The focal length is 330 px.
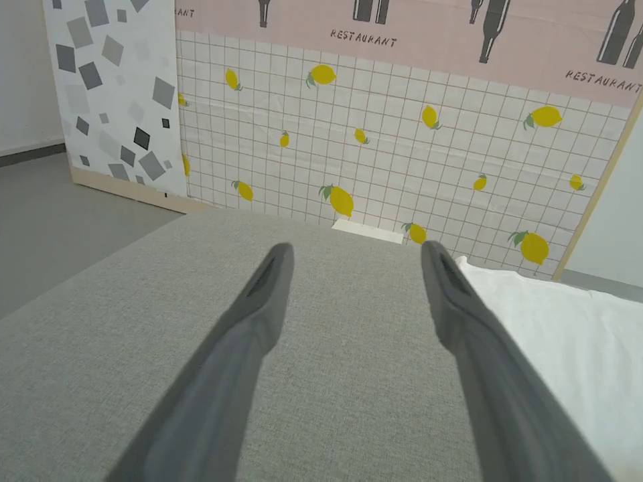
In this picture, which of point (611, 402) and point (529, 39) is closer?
point (611, 402)

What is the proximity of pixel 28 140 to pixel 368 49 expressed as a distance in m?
1.691

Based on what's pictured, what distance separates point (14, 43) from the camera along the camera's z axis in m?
1.394

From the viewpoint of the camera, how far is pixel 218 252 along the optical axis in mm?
444

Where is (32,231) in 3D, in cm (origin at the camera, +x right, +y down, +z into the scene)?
(-96.9, -3.1, 113.4)

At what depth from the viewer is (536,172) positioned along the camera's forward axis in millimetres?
830

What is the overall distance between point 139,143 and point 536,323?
4.382ft

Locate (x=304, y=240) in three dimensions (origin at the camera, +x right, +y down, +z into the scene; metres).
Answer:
(-0.025, -0.001, 0.494)

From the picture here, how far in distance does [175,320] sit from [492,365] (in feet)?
1.040

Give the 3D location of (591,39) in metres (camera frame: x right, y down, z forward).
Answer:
(0.620, -0.464, 0.673)

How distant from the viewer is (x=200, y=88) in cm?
103.7

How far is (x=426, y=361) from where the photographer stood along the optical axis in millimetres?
303

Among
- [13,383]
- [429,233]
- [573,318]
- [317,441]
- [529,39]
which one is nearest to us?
[317,441]

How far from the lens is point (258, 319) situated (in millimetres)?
86

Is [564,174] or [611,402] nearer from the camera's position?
[611,402]

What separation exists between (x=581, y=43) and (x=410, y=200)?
558mm

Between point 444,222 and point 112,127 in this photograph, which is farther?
point 112,127

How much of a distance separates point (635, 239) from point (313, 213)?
3.475ft

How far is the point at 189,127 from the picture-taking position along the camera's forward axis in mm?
1120

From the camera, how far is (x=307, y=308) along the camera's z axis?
0.355m

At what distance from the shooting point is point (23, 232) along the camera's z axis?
1.130 metres

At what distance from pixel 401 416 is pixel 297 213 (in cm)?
90.5

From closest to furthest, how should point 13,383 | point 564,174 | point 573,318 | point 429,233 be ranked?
point 13,383
point 573,318
point 564,174
point 429,233
